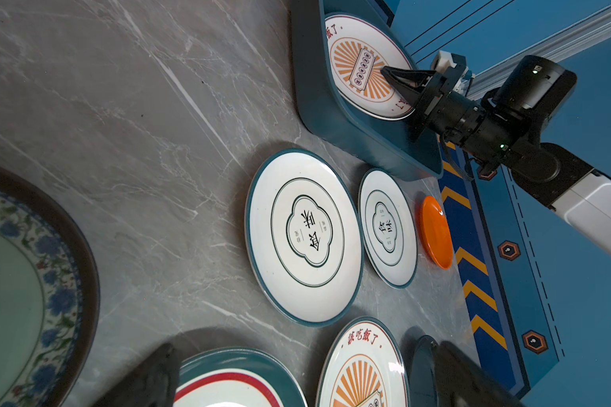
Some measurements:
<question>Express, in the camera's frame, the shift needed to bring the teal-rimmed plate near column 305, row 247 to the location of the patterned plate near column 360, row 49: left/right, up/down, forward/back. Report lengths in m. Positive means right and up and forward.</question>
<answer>[0.083, 0.266, 0.102]</answer>
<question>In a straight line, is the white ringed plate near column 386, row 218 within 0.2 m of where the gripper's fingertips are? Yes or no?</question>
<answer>No.</answer>
